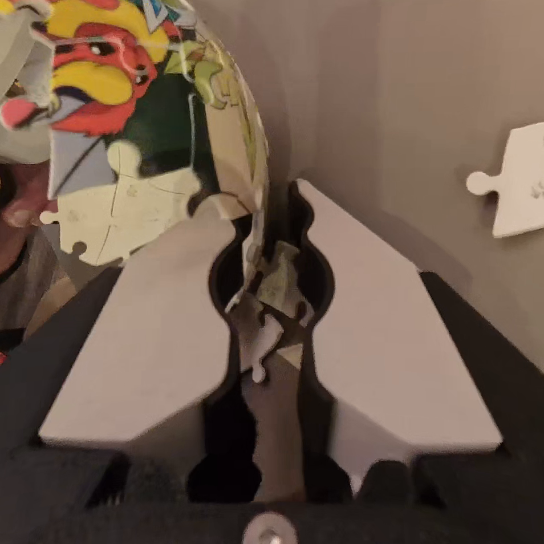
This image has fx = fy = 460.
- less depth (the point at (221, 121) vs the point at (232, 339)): the point at (232, 339)
